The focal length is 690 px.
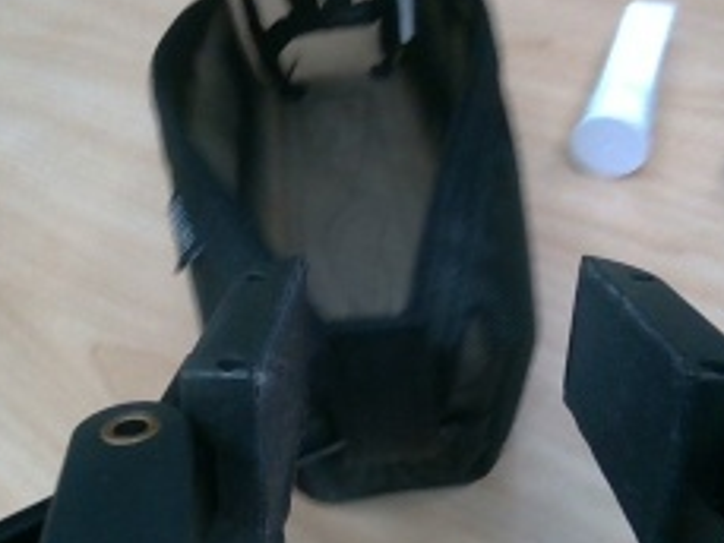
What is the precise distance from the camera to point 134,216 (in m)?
0.265

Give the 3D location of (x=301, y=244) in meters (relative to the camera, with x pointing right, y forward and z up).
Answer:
(-0.021, 0.243, 0.009)

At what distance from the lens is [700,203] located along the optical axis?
0.777ft

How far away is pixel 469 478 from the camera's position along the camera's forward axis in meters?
0.178

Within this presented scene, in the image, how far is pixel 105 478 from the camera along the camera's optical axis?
0.061m

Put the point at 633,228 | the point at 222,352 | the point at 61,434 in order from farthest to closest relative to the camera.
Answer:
the point at 633,228, the point at 61,434, the point at 222,352

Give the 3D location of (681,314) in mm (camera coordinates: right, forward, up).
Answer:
(39, 82, -5)

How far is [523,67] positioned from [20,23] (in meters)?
0.273

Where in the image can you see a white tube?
(624, 86)

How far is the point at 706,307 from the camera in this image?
0.683 ft

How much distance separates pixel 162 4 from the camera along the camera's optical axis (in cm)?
37.4

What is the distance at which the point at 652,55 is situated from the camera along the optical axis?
25.9 cm

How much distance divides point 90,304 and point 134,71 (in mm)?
145

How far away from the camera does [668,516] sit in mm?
75

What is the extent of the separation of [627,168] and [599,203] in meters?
0.016

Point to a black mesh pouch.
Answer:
[368,222]

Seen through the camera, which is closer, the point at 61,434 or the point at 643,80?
the point at 61,434
